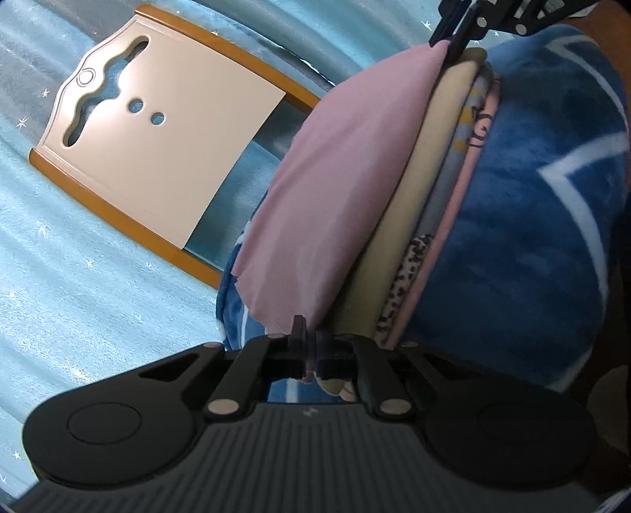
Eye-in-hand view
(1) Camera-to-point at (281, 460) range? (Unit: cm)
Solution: 4.4
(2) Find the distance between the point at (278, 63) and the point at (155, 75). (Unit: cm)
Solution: 35.7
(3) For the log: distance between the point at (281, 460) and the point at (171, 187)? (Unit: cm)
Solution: 69.1
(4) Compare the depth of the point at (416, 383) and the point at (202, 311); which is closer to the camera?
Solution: point at (416, 383)
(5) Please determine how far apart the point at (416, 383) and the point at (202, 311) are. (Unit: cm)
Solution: 55.8
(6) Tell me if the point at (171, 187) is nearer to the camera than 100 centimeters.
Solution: yep
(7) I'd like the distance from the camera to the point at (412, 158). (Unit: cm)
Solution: 17.0
